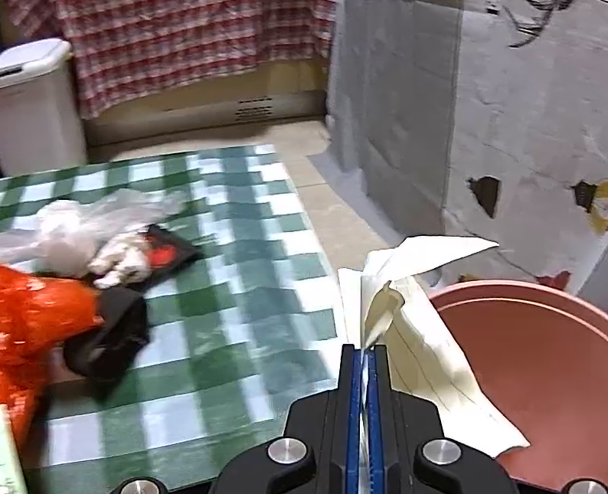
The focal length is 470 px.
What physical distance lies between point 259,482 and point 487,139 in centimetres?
57.2

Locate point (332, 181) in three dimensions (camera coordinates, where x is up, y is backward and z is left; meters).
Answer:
(0.148, -1.055, -0.064)

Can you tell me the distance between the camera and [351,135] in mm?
1024

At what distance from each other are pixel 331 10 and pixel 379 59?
0.980 feet

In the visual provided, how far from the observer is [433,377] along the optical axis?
13.8cm

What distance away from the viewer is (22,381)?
22.3cm

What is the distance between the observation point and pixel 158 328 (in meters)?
0.302

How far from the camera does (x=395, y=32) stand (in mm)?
732

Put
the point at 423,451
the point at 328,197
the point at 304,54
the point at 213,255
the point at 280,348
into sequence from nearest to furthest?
the point at 423,451 → the point at 280,348 → the point at 213,255 → the point at 328,197 → the point at 304,54

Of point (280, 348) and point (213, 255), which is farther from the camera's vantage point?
point (213, 255)

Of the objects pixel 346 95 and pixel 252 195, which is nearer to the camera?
pixel 252 195

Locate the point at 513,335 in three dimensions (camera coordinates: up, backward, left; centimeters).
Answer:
(-8.3, -39.7, -19.0)

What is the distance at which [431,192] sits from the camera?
72.7 cm

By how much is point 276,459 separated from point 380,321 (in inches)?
2.32

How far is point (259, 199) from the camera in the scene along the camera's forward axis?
425mm

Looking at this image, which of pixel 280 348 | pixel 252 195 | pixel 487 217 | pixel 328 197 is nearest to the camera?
pixel 280 348

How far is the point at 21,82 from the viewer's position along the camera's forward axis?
0.740 metres

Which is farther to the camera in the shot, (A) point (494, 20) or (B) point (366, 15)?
(B) point (366, 15)

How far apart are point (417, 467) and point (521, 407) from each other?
16.78 inches

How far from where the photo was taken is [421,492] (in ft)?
0.231

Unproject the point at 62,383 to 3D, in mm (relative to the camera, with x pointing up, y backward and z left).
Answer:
(-85, -262, 155)

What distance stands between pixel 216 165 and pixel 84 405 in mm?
284

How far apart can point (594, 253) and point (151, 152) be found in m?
1.038
